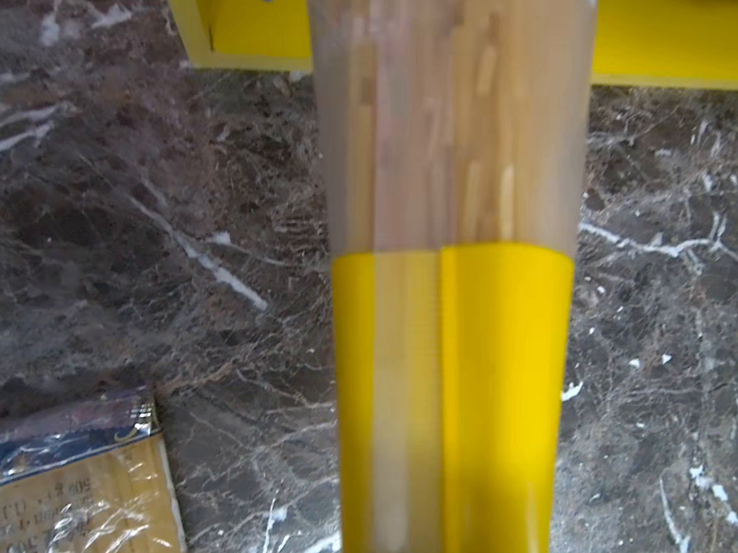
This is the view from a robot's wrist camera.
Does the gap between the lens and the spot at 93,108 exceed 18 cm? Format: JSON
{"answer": true}
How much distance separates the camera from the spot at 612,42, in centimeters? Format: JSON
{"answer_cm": 30.3}
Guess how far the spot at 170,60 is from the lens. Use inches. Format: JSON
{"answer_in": 10.2}
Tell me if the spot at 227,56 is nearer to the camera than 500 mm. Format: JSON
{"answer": true}
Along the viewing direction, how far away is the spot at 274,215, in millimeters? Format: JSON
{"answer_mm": 252}
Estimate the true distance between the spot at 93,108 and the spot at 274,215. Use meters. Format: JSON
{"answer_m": 0.100}
